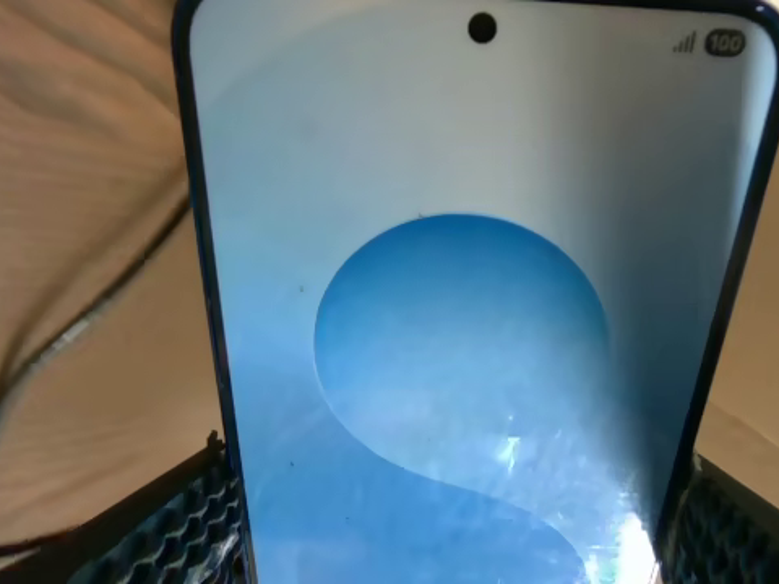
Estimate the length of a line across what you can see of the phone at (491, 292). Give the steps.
Physical span ~ 7.5 cm
Edge pixels: (206, 292), (734, 292)
Apparent span = 734 - 206 = 528 px
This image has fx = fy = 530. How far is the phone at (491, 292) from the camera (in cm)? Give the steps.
Depth = focal length * physical span / apparent span = 530 * 7.5 / 528 = 7.5 cm
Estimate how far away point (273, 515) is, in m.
0.092
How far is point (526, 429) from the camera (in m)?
0.083
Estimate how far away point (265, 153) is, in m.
0.070
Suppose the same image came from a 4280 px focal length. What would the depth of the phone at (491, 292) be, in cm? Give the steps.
Depth = focal length * physical span / apparent span = 4280 * 7.5 / 528 = 60.8 cm
